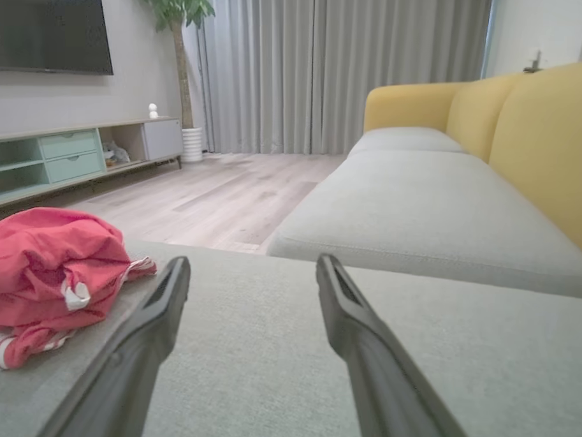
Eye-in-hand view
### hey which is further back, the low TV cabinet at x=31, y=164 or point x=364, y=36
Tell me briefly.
Point x=364, y=36 sits farther back.

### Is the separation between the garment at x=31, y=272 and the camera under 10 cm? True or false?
False

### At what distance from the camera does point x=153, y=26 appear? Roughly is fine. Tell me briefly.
304 cm or so.

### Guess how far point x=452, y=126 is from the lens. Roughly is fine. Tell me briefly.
Approximately 224 cm.

